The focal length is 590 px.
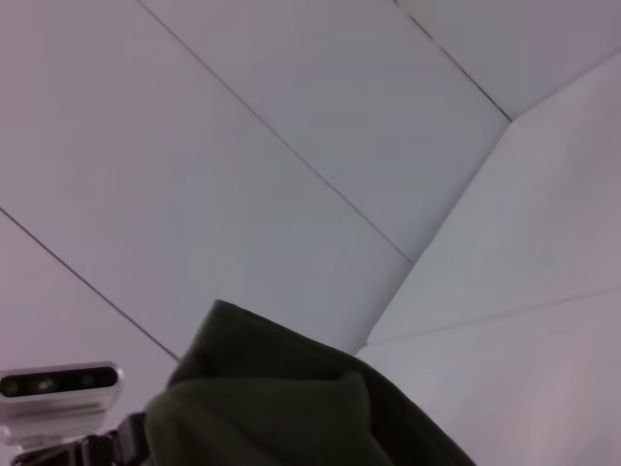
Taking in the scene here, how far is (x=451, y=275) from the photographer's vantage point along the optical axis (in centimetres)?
84.9

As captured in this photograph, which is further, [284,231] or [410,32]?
[410,32]

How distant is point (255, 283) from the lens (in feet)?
3.067

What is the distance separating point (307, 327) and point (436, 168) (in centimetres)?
40.2

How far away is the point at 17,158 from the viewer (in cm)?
83.8

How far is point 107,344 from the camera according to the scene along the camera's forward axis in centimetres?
83.4

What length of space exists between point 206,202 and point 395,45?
494 mm

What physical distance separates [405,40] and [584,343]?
2.649 feet

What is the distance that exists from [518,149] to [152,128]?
0.614 meters

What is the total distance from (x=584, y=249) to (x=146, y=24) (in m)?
0.741

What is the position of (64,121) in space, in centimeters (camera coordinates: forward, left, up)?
(87.4, 37.0, 16.9)

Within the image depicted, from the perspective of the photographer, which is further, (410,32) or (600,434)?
(410,32)

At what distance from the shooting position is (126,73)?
0.925m

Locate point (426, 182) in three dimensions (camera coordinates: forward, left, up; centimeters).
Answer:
(110.0, -20.6, 10.2)

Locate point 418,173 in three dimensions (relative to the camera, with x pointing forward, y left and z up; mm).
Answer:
(1097, -192, 118)

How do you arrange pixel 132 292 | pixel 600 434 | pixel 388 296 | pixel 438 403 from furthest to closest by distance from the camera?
pixel 388 296 → pixel 132 292 → pixel 438 403 → pixel 600 434

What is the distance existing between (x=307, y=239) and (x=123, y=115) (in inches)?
13.70

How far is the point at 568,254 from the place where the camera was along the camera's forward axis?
0.615 meters

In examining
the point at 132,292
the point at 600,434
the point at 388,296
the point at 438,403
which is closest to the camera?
the point at 600,434

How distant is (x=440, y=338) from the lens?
28.44 inches

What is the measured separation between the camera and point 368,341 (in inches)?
36.91

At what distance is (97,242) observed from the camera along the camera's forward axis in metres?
0.858

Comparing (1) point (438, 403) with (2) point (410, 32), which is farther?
(2) point (410, 32)
